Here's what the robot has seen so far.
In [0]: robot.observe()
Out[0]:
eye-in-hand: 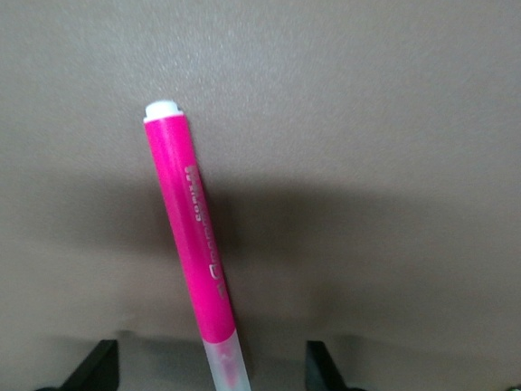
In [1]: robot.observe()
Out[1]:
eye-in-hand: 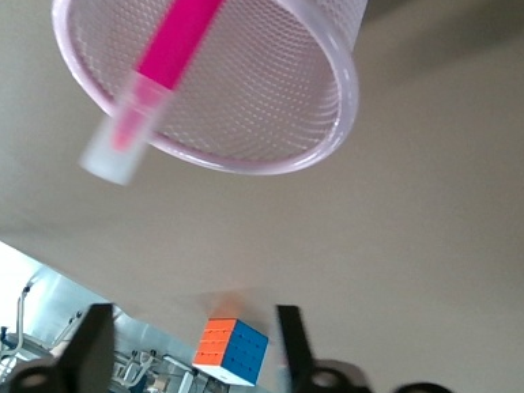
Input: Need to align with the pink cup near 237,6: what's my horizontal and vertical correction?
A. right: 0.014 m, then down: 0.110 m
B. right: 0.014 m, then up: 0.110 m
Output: B.
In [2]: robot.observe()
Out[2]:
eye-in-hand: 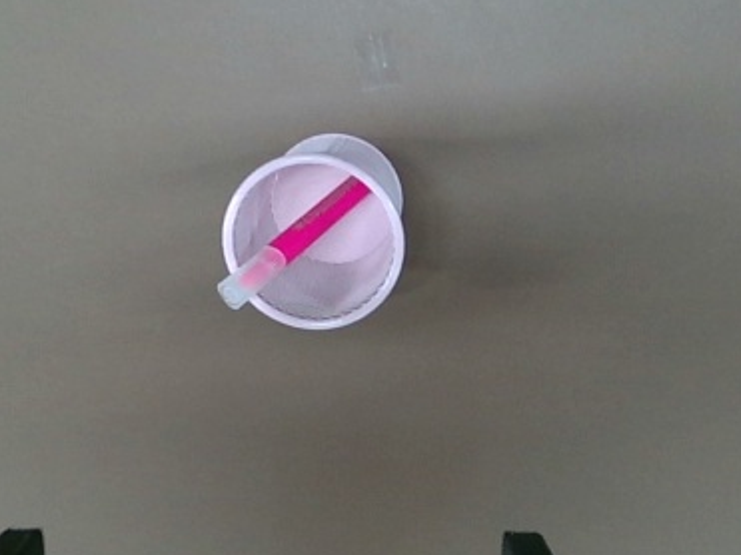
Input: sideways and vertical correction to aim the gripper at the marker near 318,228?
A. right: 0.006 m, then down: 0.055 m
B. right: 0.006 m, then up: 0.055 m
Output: B.
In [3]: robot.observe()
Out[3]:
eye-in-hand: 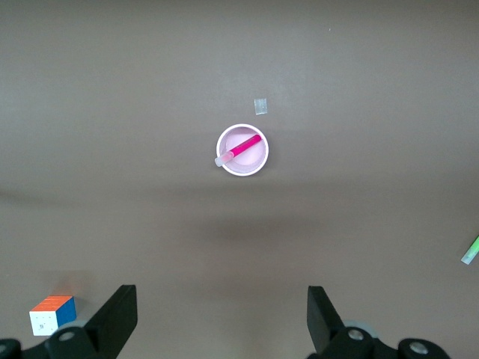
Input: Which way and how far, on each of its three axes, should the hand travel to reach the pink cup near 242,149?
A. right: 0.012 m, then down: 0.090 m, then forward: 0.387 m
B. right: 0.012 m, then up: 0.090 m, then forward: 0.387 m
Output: B.
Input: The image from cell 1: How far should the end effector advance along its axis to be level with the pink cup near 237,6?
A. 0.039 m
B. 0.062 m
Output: B.
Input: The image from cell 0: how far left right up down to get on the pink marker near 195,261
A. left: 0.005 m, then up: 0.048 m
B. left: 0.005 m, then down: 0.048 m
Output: A.
